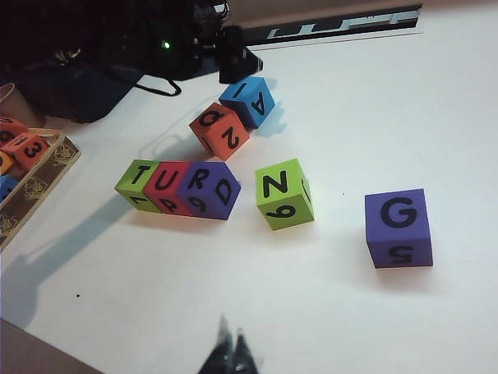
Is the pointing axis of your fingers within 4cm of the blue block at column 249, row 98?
No.

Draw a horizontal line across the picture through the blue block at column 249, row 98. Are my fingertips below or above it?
Below.

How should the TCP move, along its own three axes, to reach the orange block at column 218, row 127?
Left by 6.5cm, down by 10.0cm and forward by 40.5cm.

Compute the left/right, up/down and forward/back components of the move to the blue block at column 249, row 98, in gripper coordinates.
Left by 2.5cm, down by 7.1cm and forward by 44.2cm.

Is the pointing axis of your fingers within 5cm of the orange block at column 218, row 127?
No.

